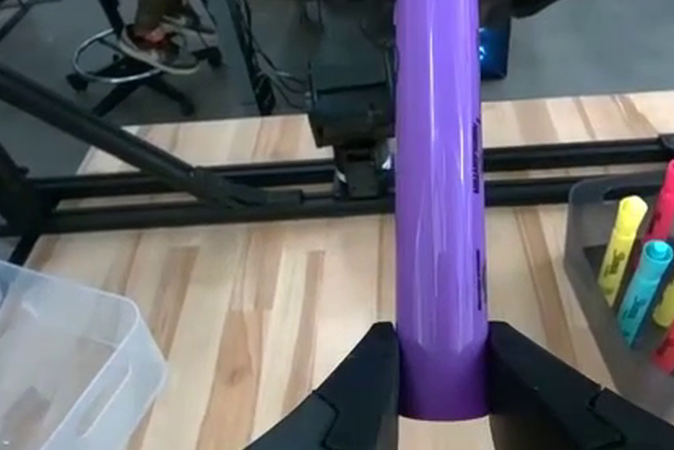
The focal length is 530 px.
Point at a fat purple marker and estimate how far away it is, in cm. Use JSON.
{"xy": [440, 205], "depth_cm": 9.8}
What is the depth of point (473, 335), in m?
0.097
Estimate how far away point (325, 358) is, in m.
0.453
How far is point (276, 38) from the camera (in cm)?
242.0
